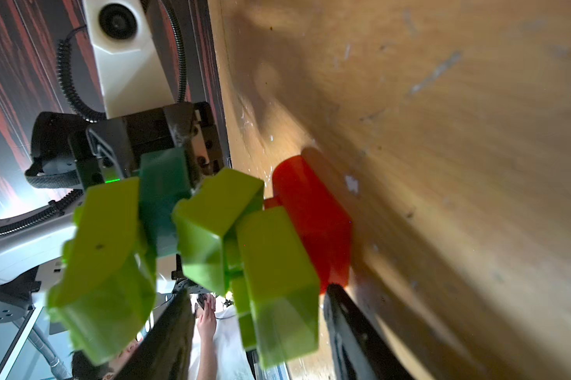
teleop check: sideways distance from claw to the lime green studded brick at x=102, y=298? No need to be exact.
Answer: Left: 0.04 m.
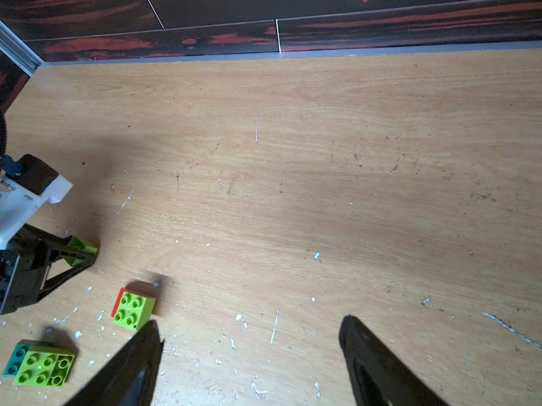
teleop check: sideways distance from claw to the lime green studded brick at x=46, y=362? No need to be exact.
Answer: Left: 0.24 m.
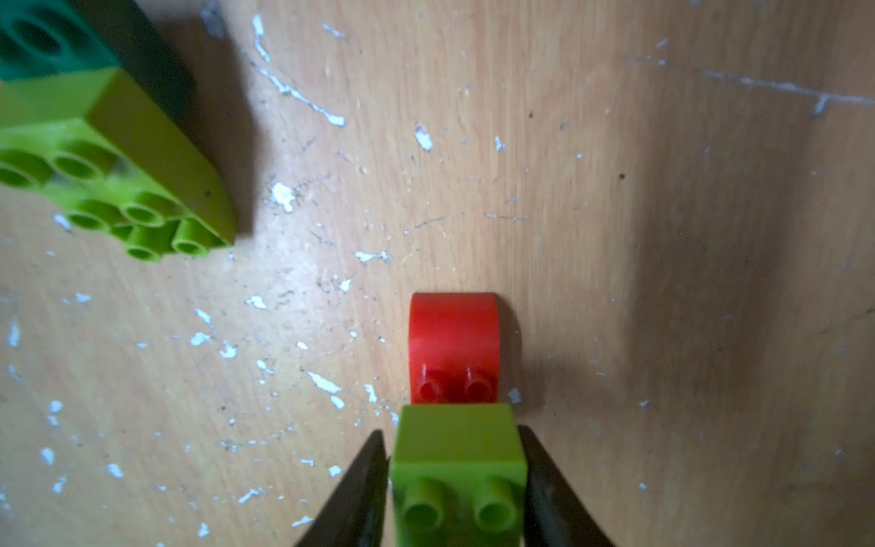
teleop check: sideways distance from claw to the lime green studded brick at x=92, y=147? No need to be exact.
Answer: Left: 0.08 m.
